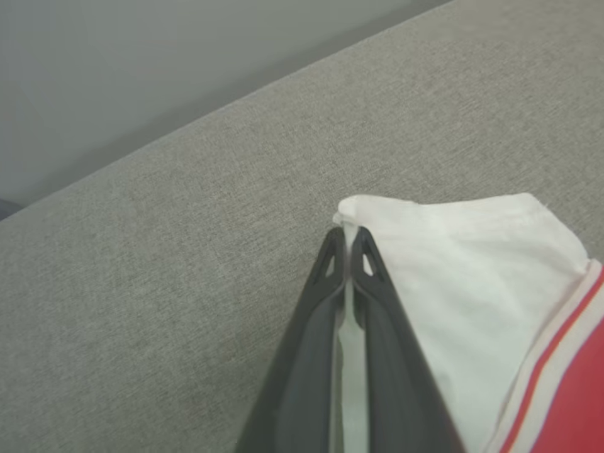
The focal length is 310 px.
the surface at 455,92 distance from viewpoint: 167 mm
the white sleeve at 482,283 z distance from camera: 131 mm
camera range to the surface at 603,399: 111 mm
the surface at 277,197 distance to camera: 162 mm
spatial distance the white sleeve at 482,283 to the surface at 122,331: 168 mm
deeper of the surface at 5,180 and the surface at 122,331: the surface at 5,180
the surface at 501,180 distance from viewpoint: 146 mm
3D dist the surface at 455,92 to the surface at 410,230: 93 mm
